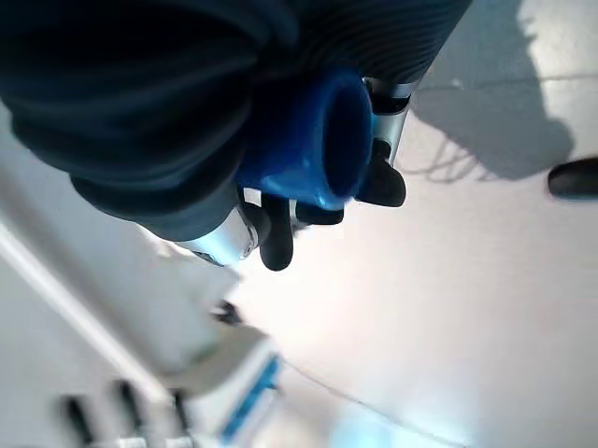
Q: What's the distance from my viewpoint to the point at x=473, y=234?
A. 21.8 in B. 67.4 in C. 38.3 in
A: A
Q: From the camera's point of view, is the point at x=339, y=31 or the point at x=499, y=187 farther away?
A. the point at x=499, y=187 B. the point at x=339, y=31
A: A
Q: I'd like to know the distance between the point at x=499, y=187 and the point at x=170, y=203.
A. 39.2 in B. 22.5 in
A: B
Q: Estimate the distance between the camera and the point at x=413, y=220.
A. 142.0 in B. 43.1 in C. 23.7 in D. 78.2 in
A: C
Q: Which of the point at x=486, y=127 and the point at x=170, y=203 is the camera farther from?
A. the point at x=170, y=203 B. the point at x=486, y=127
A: B
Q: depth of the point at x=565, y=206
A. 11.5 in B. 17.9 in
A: B
